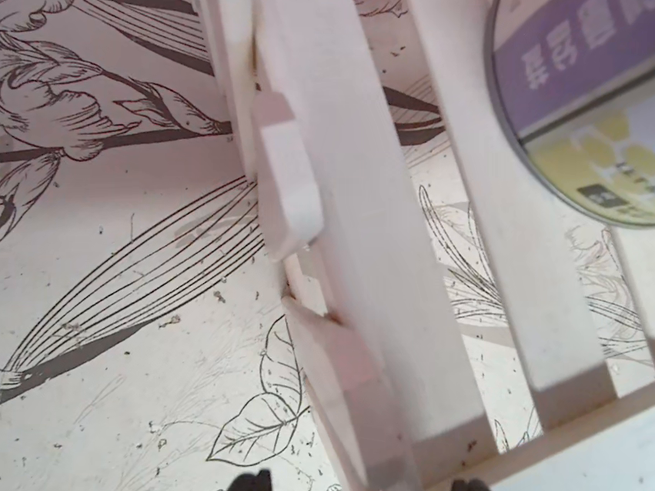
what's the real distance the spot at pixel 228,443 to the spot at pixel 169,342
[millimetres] 48 millimeters
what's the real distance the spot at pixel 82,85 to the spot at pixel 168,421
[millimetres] 141 millimeters
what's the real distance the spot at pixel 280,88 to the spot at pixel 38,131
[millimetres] 168 millimeters
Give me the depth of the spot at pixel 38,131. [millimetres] 229 millimeters
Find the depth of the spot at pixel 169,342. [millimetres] 233 millimeters
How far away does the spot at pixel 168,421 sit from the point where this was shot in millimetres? 232 millimeters
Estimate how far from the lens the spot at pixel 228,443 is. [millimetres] 234 millimeters
